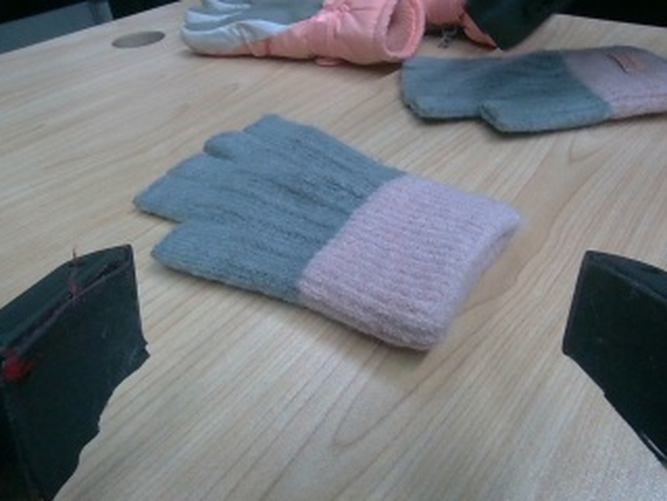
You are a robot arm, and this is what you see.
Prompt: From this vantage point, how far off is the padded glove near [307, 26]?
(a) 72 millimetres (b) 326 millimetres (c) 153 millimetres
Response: (b) 326 millimetres

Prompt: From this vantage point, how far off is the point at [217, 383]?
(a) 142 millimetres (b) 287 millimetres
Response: (a) 142 millimetres

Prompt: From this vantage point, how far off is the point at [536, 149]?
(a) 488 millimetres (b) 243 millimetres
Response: (b) 243 millimetres

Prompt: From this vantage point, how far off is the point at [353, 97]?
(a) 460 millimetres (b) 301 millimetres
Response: (b) 301 millimetres

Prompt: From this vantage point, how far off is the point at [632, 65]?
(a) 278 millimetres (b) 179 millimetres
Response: (a) 278 millimetres

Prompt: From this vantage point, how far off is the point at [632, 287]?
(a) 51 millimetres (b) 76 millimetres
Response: (b) 76 millimetres

